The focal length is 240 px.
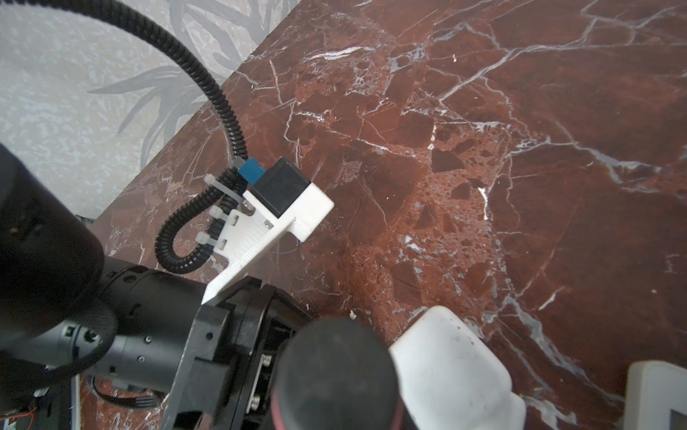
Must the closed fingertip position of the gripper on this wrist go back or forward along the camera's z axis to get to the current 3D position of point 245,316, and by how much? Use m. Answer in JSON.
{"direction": "forward", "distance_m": 0.024}

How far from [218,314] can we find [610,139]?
274mm

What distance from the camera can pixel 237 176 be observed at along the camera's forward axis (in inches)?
6.13

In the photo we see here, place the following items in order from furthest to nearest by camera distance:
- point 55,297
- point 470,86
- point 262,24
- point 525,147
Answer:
point 262,24
point 470,86
point 525,147
point 55,297

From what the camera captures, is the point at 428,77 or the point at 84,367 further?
the point at 428,77

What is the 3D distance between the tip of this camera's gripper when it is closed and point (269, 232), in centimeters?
7.3

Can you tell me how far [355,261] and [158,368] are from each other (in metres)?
0.14

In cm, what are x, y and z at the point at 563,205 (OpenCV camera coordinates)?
(15.9, -0.8, 16.8)

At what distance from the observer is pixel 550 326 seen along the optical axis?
144mm

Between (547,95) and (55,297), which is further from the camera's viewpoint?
(547,95)

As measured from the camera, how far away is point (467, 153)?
8.34 inches

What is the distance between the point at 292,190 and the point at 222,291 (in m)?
0.07

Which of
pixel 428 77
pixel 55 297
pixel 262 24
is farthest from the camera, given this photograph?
pixel 262 24

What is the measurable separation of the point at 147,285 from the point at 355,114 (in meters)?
0.25

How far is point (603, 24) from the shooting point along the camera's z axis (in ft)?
0.69

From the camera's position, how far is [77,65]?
0.41 metres

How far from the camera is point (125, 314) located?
4.88 inches

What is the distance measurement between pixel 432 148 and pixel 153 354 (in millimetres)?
247

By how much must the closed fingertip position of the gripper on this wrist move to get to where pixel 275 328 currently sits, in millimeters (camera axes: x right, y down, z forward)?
(-31, 6, 36)

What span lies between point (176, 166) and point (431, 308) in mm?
442

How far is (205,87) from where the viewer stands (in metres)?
0.14

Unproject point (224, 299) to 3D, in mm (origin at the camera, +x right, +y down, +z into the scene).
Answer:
(-56, 40, 124)

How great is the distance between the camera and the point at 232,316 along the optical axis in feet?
0.38

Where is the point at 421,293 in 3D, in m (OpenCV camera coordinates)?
(0.065, 0.054, 0.180)

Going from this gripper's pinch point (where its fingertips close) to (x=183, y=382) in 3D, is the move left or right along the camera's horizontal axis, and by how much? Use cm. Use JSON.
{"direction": "left", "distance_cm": 6.2}

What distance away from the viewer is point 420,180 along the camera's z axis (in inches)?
8.61

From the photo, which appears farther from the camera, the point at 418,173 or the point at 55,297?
the point at 418,173
